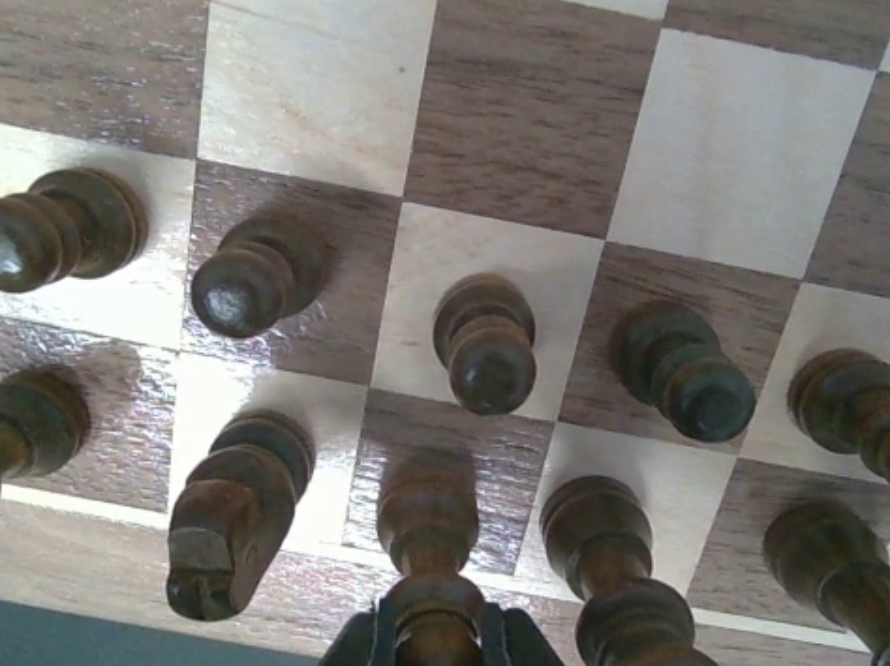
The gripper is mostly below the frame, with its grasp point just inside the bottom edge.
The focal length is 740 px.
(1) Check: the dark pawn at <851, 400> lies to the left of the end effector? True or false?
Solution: False
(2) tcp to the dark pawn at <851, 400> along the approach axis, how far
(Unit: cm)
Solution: 2.3 centimeters.
